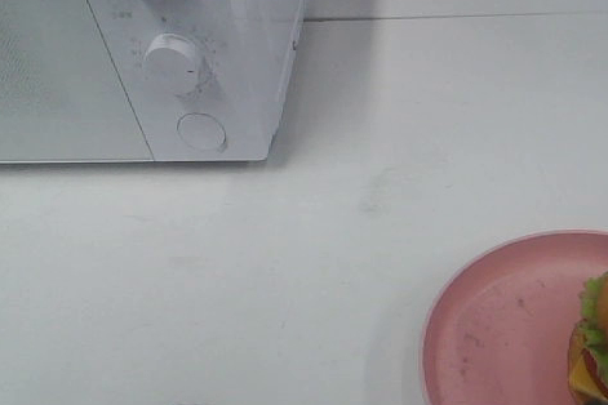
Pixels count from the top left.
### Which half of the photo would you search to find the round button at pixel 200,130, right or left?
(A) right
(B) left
B

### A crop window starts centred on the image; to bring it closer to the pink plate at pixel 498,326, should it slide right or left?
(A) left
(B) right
B

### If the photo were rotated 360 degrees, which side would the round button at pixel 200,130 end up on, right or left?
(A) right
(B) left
B

